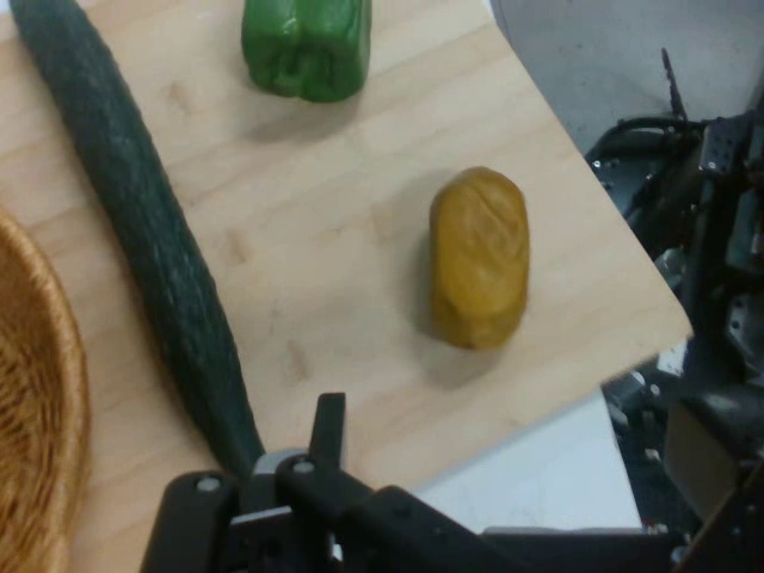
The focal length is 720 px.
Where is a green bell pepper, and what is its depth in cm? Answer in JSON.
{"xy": [306, 45], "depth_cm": 36.7}
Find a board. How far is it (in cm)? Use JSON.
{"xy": [359, 180], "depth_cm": 40.0}
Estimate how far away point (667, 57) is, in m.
1.03
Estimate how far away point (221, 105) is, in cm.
41.3
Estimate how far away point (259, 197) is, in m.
0.40
